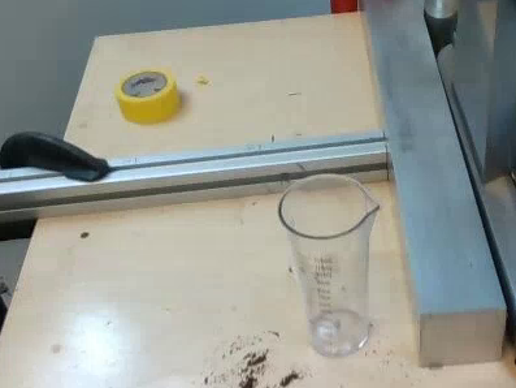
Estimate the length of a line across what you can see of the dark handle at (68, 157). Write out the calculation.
True size ≈ 8.8 cm
Edges: (2, 147), (108, 164)
Size in pixels = √((108 - 2)² + (164 - 147)²) = 107 px
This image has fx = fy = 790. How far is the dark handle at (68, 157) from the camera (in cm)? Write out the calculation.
Distance = focal length × true size / size in pixels = 790 × 8.8 / 107 = 65.0 cm
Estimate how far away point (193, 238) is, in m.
0.593
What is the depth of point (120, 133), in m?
0.697
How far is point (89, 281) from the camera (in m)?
0.571
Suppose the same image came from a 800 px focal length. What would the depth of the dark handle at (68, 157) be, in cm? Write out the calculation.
Distance = focal length × true size / size in pixels = 800 × 8.8 / 107 = 65.8 cm
